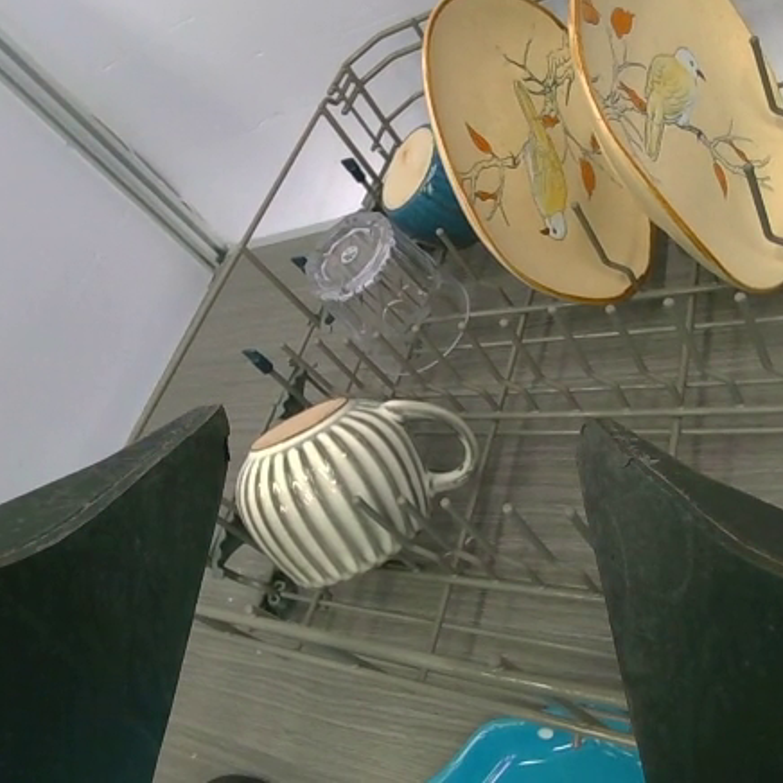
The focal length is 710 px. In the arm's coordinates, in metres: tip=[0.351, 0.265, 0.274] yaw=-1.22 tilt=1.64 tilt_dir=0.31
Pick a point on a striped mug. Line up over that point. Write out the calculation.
Striped mug: pixel (334, 485)
Spot straight below the gripper: (718, 740)
Offset right in the image ≈ -0.121 m
Offset up in the image ≈ 0.101 m
Image right, in the arm's axes = (cos(yaw), sin(yaw)) = (cos(-1.22), sin(-1.22)) = (0.344, -0.939)
Image up, in the arm's axes = (-sin(yaw), cos(yaw)) = (0.939, 0.344)
Move = offset right × image right + offset up × image up = -0.121 × (0.344, -0.939) + 0.101 × (0.939, 0.344) = (0.053, 0.148) m
Target = tip + move = (0.351, 0.265) + (0.053, 0.148) = (0.404, 0.413) m
Length of the move = √(0.053² + 0.148²) = 0.157 m
Lined up before moving (within 0.02 m)? 0.157 ≥ 0.02, so no
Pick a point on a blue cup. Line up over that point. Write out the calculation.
Blue cup: pixel (419, 198)
Spot straight below the gripper: (718, 740)
Offset right in the image ≈ -0.073 m
Offset up in the image ≈ 0.312 m
Image right, in the arm's axes = (cos(yaw), sin(yaw)) = (cos(-1.22), sin(-1.22)) = (0.344, -0.939)
Image up, in the arm's axes = (-sin(yaw), cos(yaw)) = (0.939, 0.344)
Move = offset right × image right + offset up × image up = -0.073 × (0.344, -0.939) + 0.312 × (0.939, 0.344) = (0.268, 0.176) m
Target = tip + move = (0.351, 0.265) + (0.268, 0.176) = (0.619, 0.441) m
Length of the move = √(0.268² + 0.176²) = 0.321 m
Lined up before moving (within 0.02 m)? 0.321 ≥ 0.02, so no
